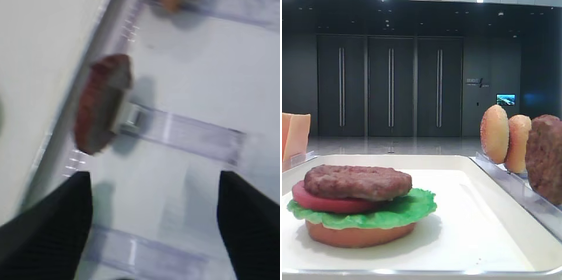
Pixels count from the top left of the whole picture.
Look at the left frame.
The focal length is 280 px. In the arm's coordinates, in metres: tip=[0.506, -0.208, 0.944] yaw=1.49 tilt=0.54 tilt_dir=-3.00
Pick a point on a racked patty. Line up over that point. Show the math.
Racked patty: pixel (102, 102)
Where the gripper would land: (173, 181)
Offset right in the image: about -0.048 m
Offset up in the image: about 0.058 m
Image right, in the arm's axes = (cos(yaw), sin(yaw)) = (cos(1.49), sin(1.49)) = (0.081, 0.997)
Image up, in the arm's axes = (-sin(yaw), cos(yaw)) = (-0.997, 0.081)
Move = offset right * image right + offset up * image up = -0.048 * (0.081, 0.997) + 0.058 * (-0.997, 0.081) = (-0.062, -0.043) m
Goal = tip + move = (0.506, -0.208) + (-0.062, -0.043) = (0.444, -0.251) m
Distance to move = sqrt((-0.062)^2 + (-0.043)^2) = 0.075 m
Already lined up (within 0.02 m)? 0.075 >= 0.02, so no
